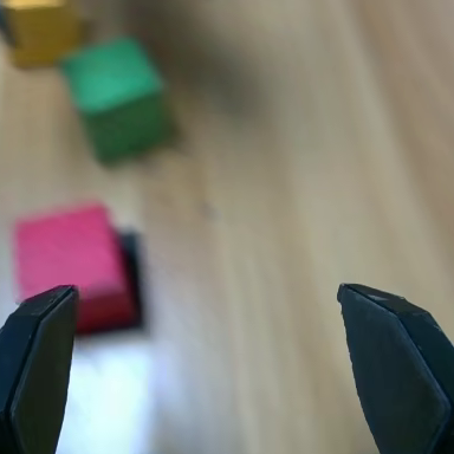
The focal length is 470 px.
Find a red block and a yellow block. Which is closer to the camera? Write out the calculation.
Red block: at (65, 247), depth ≈ 18.6 cm
Yellow block: at (44, 26), depth ≈ 26.2 cm
Depths: 18.6 < 26.2
Closer to the camera: red block
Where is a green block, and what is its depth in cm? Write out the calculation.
Position in the image: (115, 83)
Edge pixels: (101, 44), (139, 151)
Size in pixels = √((139 - 101)² + (151 - 44)²) = 114 px
Real size ≈ 5.5 cm
Depth = focal length × real size / size in pixels = 470 × 5.5 / 114 = 22.7 cm
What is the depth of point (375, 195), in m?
0.229
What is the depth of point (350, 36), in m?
0.275
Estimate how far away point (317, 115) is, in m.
0.253
